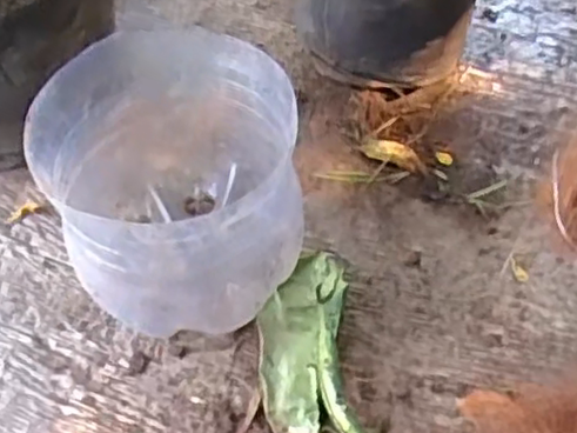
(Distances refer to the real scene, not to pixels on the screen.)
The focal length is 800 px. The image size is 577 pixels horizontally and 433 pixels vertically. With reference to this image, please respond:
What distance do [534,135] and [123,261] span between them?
57.5 cm

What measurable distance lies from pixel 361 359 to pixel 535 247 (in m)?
0.249

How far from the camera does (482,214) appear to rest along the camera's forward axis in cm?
94.7

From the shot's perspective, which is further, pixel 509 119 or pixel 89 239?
pixel 509 119

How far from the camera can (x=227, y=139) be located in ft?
3.112

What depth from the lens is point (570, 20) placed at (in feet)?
3.708

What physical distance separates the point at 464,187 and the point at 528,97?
0.180 m

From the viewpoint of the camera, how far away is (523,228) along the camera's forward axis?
92.8 centimetres

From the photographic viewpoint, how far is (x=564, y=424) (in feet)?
2.341

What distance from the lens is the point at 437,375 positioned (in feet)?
2.691

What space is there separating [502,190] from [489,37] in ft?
0.899

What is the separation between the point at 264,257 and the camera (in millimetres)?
786

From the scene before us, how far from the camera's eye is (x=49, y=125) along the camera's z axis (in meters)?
0.755

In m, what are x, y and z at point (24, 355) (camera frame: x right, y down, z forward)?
(-0.280, 0.148, 0.858)

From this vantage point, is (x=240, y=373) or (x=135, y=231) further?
(x=240, y=373)

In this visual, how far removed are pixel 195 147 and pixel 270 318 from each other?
248 millimetres

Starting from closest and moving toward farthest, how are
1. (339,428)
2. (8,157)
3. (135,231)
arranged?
1. (135,231)
2. (339,428)
3. (8,157)

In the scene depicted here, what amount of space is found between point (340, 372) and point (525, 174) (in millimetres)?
373

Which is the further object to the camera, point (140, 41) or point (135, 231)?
point (140, 41)

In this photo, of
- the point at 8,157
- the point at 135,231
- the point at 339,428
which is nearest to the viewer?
the point at 135,231

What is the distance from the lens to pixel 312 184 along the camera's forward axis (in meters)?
0.988

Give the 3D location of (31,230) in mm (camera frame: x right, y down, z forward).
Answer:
(-304, 16, 955)

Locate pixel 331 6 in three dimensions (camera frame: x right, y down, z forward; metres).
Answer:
(0.050, -0.242, 0.919)
